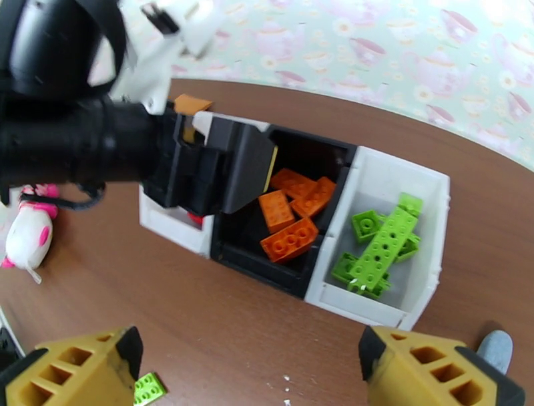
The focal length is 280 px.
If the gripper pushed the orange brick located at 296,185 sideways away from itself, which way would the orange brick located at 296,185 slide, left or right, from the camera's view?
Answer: right
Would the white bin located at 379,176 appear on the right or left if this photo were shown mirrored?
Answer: left
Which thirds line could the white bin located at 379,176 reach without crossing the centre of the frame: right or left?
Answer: right
